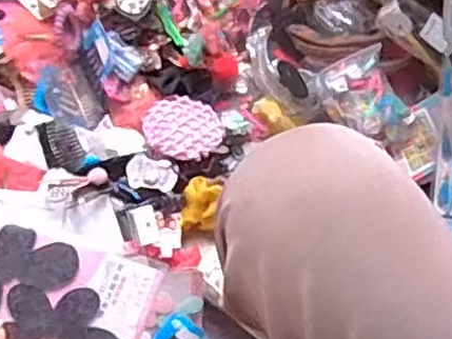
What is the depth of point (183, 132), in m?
0.843
